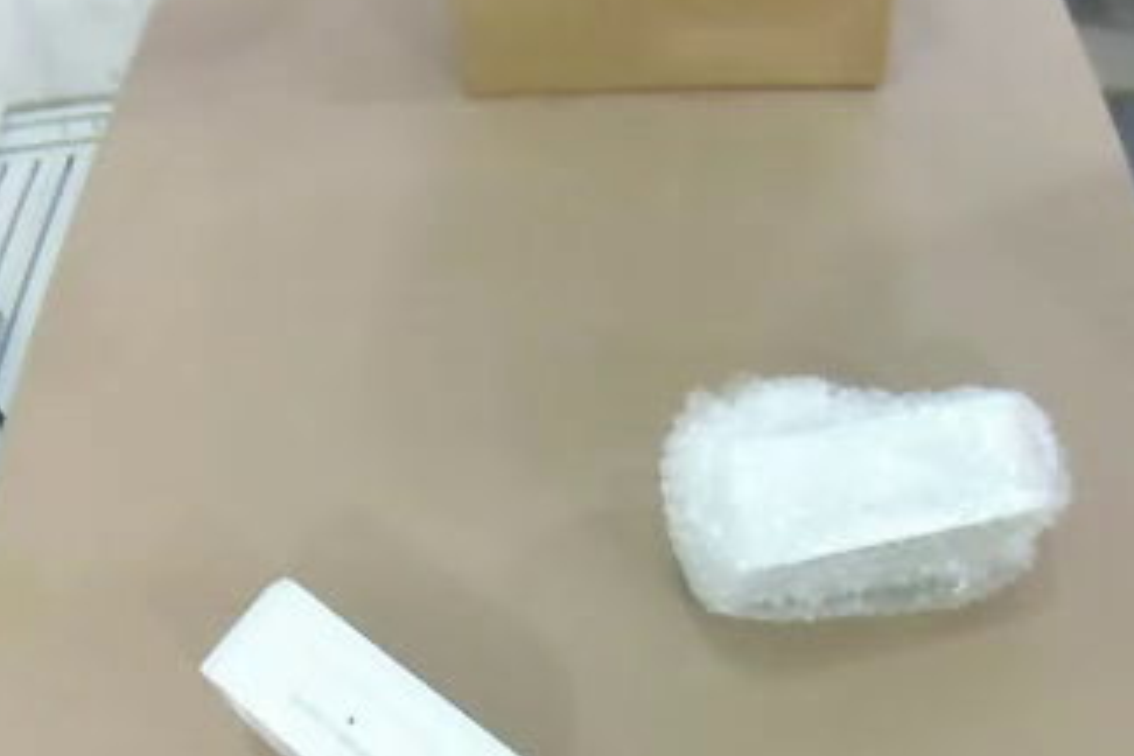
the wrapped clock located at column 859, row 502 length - 15.5 centimeters
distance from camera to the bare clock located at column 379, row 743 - 41.7 centimeters
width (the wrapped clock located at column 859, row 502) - 8.9 centimeters
